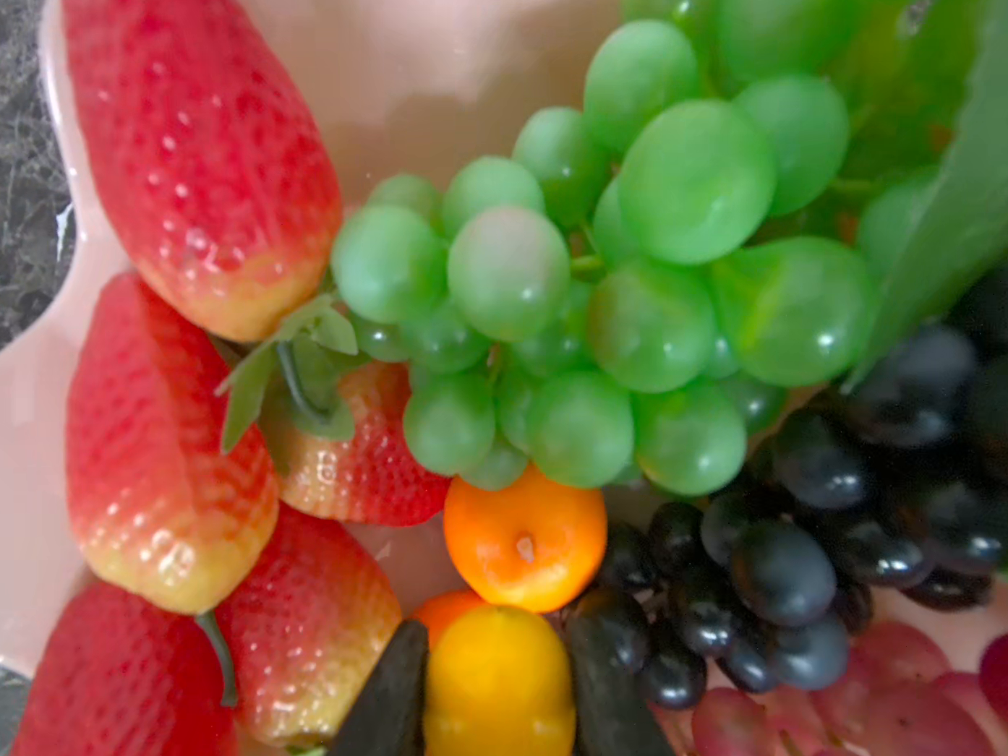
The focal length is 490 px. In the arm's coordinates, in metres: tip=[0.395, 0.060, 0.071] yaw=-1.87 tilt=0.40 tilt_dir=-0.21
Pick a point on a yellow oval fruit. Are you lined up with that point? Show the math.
Yellow oval fruit: pixel (500, 693)
Going straight down, the gripper lands at: (494, 643)
Offset right in the image ≈ 0.002 m
Offset up in the image ≈ 0.003 m
Image right, in the arm's axes = (cos(yaw), sin(yaw)) = (cos(-1.87), sin(-1.87)) = (-0.295, -0.956)
Image up, in the arm's axes = (-sin(yaw), cos(yaw)) = (0.956, -0.295)
Move = offset right * image right + offset up * image up = 0.002 * (-0.295, -0.956) + 0.003 * (0.956, -0.295) = (0.002, -0.003) m
New position = tip + move = (0.395, 0.060) + (0.002, -0.003) = (0.397, 0.057) m
Distance to move = sqrt(0.002^2 + (-0.003)^2) = 0.004 m
Lined up (within 0.02 m)? 0.004 < 0.02, so yes
